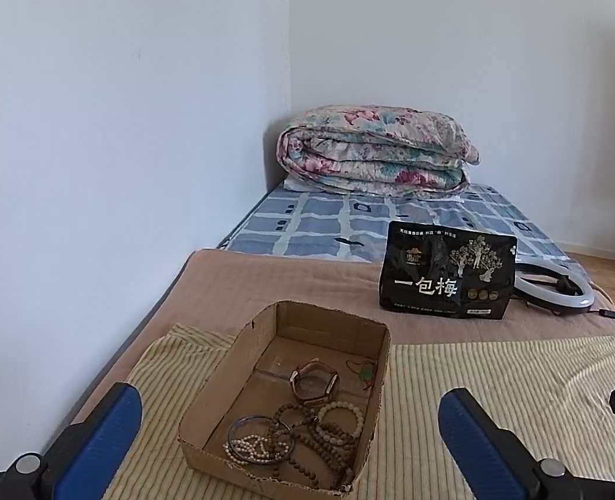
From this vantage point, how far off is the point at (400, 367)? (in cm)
47.2cm

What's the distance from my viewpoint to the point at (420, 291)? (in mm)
583mm

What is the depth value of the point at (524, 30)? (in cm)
133.5cm

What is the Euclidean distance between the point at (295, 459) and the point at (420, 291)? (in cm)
35.6cm

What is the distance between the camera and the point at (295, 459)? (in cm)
32.7cm

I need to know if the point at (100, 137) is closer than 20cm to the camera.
no

